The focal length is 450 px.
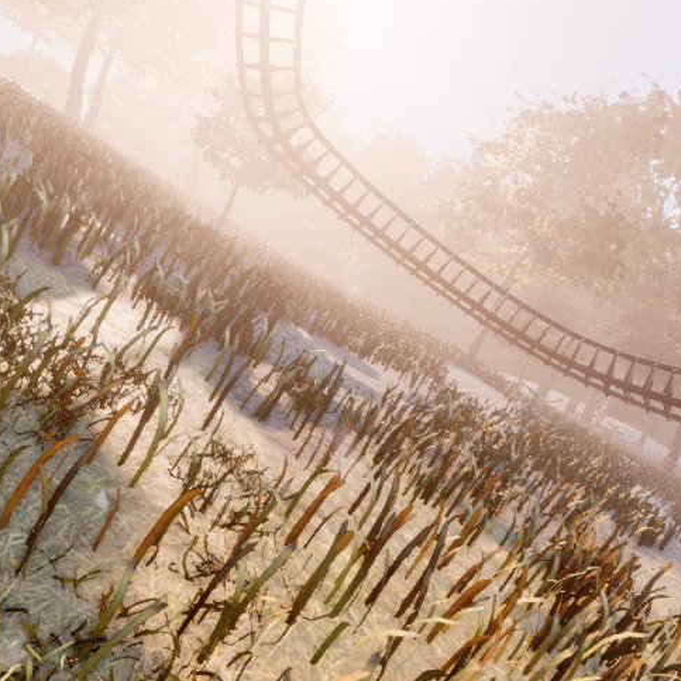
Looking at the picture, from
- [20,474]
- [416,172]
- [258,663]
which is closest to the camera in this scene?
[258,663]

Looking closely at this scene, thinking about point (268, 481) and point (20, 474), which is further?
point (268, 481)

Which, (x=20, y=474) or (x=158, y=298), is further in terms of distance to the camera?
(x=158, y=298)

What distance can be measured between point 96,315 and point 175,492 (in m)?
3.82

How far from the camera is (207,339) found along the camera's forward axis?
8.87 meters

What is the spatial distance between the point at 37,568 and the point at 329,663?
246 cm

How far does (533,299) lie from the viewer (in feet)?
176

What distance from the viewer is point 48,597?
309 cm

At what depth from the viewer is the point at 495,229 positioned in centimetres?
3959

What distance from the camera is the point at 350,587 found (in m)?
4.24

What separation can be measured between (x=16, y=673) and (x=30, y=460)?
6.77 ft

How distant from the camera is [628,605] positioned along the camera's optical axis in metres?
8.81

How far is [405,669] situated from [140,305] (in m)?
7.29

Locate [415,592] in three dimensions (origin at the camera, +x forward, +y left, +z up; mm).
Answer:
(4766, -807, -2728)

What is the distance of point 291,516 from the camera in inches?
214

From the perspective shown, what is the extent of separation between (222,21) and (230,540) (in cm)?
3709

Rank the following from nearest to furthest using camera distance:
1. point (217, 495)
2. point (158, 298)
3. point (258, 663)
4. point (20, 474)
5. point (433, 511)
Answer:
point (258, 663) → point (20, 474) → point (217, 495) → point (433, 511) → point (158, 298)

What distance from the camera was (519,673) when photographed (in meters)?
5.09

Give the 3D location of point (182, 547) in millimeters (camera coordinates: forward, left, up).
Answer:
(4113, 1449, -1911)

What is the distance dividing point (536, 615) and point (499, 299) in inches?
1513

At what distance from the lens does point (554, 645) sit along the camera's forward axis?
18.8ft

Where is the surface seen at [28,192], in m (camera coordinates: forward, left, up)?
(8.30, 5.60, 2.65)

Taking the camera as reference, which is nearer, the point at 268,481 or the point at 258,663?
the point at 258,663
